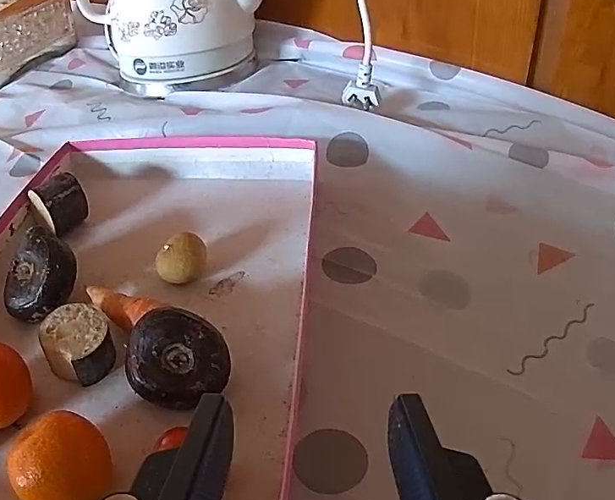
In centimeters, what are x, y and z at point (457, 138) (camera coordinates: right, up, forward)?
(11.1, 8.3, 36.9)

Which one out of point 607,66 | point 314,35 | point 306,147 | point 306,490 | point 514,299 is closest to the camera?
point 306,490

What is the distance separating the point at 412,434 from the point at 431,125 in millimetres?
376

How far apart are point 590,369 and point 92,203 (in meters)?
0.325

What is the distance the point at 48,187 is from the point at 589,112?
1.480ft

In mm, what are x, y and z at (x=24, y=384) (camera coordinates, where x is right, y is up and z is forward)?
(-123, -57, 195)

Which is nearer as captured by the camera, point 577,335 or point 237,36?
point 577,335

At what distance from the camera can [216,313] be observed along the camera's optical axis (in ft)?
0.846

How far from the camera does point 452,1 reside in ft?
1.493

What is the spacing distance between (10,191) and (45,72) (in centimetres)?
28.8

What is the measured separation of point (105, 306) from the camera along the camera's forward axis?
241 mm

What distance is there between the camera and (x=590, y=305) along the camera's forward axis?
277 mm

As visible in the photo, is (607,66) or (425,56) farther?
(425,56)

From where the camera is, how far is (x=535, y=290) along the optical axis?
0.934 feet

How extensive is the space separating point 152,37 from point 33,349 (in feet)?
1.088

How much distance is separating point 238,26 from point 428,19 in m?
0.190

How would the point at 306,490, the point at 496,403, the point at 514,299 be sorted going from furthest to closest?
the point at 514,299 > the point at 496,403 > the point at 306,490

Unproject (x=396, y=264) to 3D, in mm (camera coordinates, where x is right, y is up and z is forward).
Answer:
(51, -8, 295)

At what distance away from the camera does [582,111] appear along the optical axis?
425 millimetres

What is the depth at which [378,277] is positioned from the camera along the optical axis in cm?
28.6

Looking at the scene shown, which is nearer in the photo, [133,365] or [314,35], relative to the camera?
[133,365]

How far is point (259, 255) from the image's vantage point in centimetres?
29.3

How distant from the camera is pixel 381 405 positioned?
8.73 inches
